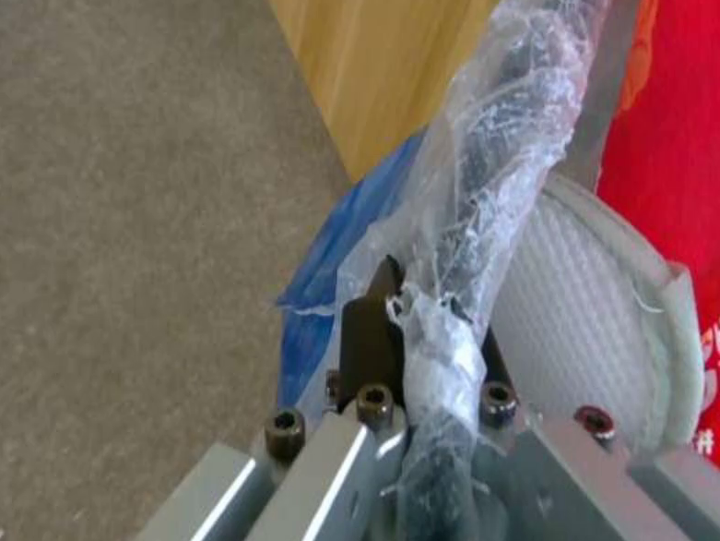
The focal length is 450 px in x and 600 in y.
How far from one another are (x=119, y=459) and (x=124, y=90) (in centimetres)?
29.7

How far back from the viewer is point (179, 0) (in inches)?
22.15

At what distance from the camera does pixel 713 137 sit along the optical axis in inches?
3.96

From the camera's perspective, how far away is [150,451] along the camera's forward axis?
1.153 feet

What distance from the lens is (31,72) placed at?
17.91 inches

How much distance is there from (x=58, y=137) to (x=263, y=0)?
0.295 meters

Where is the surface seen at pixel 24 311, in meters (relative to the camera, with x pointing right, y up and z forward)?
(-0.273, -0.025, 0.363)

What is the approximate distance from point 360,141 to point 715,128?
1.392 ft

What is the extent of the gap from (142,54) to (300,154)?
0.194m

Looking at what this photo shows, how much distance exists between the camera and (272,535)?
67mm

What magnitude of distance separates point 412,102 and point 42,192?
0.345 m

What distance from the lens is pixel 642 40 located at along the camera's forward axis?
0.106m

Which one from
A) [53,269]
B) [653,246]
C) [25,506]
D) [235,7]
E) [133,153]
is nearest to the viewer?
[653,246]

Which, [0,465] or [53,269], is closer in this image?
[0,465]

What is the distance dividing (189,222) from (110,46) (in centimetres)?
19.3

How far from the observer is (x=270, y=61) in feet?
1.867

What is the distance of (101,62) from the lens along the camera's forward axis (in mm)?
488

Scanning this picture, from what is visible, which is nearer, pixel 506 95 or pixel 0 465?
pixel 506 95

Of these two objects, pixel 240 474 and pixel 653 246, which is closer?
pixel 240 474

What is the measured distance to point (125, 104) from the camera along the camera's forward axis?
47.5cm

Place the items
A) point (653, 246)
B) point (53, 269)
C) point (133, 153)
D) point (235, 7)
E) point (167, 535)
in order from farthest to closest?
point (235, 7) → point (133, 153) → point (53, 269) → point (653, 246) → point (167, 535)

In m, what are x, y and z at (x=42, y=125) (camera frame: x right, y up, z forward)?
(-0.306, 0.105, 0.435)

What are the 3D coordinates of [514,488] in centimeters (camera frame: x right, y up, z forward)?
(3.2, -3.4, 9.0)
